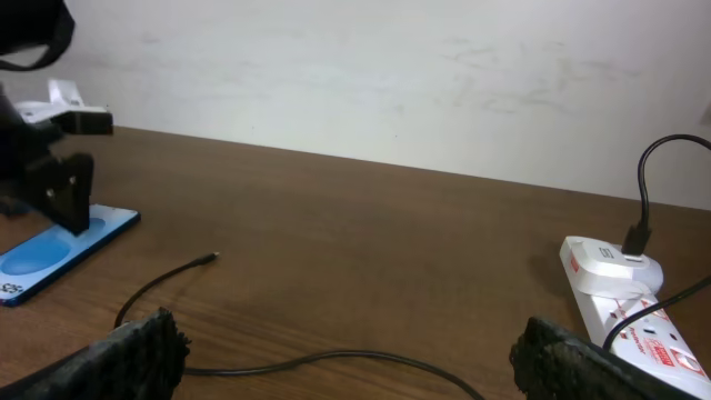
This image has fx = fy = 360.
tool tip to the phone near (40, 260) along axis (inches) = 9
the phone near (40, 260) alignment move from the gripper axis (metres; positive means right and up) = [-0.31, -0.13]
